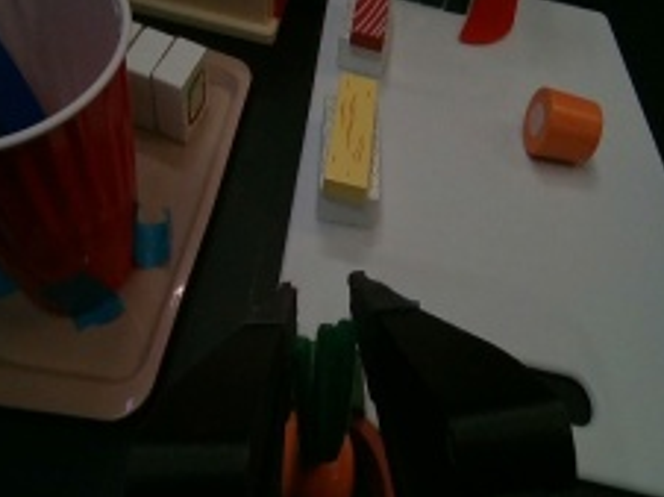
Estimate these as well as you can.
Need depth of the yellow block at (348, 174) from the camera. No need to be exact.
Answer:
Roughly 0.26 m
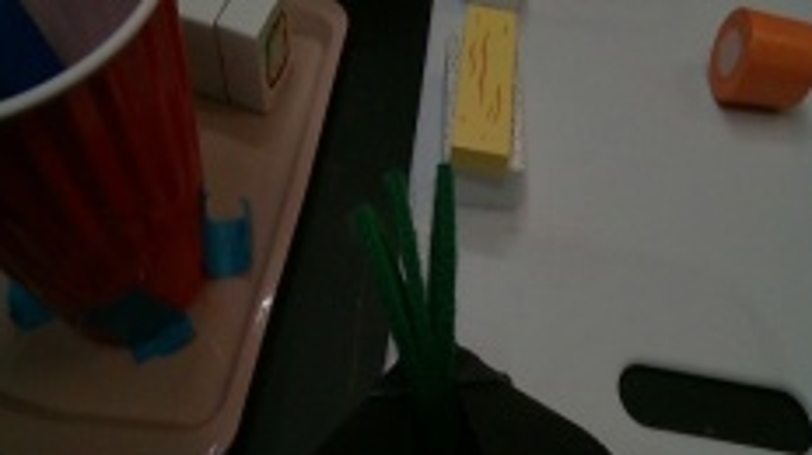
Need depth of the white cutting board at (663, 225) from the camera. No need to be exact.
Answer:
Roughly 0.26 m
